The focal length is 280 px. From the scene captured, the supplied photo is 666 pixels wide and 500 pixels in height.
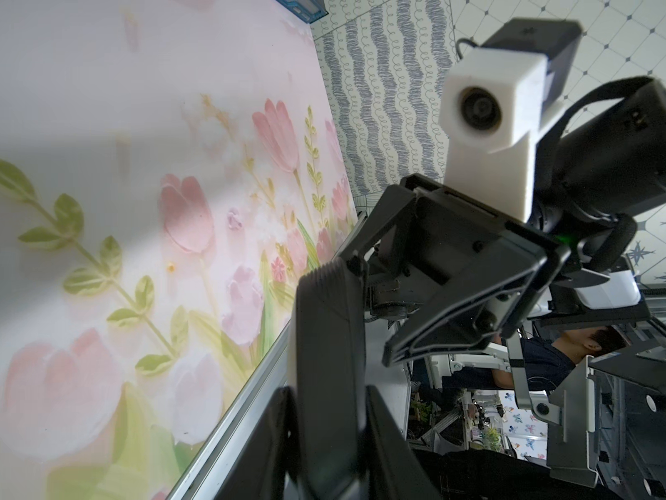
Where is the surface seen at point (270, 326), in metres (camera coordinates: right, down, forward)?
(-0.075, 0.085, 0.338)

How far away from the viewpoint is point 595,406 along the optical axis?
0.51m

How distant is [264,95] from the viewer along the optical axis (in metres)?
0.38

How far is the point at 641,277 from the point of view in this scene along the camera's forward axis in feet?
2.04

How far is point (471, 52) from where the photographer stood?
120 millimetres

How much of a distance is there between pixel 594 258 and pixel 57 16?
418 mm

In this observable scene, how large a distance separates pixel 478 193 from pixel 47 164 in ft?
0.85

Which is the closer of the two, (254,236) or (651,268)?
(254,236)

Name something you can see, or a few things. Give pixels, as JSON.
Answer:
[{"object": "black mouse", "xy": [327, 324]}]

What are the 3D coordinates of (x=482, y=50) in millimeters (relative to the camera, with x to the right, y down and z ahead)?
(63, -78, 117)

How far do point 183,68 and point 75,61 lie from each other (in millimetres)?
97

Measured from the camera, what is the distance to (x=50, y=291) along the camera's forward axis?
15.8cm

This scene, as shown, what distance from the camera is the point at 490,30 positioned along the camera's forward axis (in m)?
0.54

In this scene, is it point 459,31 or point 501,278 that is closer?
point 501,278

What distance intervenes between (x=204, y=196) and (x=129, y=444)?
7.47 inches

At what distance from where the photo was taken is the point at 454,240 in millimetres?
167

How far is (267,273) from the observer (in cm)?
34.5

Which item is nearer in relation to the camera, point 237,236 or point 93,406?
point 93,406
